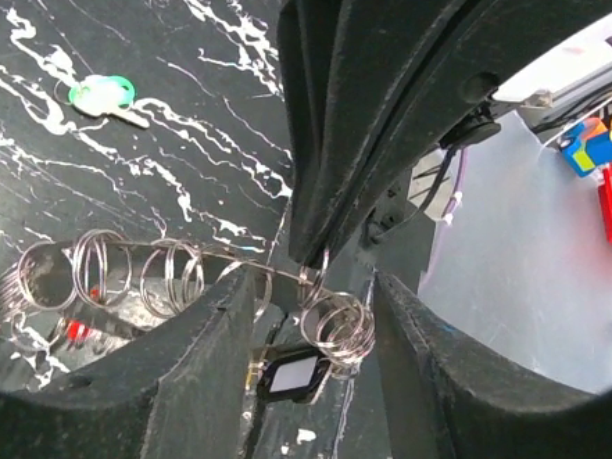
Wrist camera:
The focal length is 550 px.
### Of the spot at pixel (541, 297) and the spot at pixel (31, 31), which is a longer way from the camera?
spot at pixel (541, 297)

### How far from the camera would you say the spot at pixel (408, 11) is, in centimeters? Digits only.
10.3

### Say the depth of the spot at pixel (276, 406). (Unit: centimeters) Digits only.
39.0

